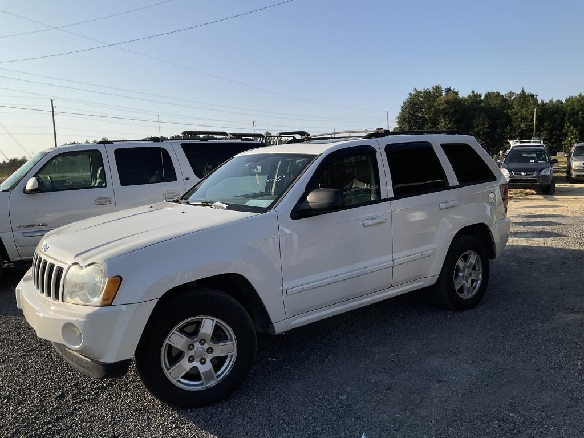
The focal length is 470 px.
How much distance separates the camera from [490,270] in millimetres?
6789

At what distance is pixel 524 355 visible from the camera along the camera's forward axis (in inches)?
156

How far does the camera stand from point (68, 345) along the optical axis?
296cm

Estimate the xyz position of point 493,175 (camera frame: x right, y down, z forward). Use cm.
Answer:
(234, -51, 540)

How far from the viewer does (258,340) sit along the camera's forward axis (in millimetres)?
4543

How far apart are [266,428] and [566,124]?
88.1 meters

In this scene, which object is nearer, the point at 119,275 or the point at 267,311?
the point at 119,275

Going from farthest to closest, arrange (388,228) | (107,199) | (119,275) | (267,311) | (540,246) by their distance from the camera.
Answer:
(540,246) → (107,199) → (388,228) → (267,311) → (119,275)

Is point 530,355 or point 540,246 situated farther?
point 540,246

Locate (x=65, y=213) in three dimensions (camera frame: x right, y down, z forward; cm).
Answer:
(-318, -8, 654)

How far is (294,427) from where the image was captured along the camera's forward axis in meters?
3.04

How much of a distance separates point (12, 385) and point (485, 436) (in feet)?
11.4

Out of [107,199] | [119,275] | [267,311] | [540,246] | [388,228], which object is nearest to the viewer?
[119,275]

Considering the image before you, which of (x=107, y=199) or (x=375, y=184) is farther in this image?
(x=107, y=199)

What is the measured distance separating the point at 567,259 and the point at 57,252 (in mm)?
6975

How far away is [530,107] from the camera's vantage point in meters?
77.6

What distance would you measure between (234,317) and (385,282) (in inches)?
63.0

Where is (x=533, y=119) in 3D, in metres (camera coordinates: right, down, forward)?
(39.65, -16.34, 76.44)

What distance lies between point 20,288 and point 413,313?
12.4ft

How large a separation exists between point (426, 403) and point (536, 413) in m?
0.70

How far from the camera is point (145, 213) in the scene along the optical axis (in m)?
4.18

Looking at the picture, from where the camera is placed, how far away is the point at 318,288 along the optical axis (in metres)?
3.76

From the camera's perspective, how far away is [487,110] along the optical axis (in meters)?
76.7
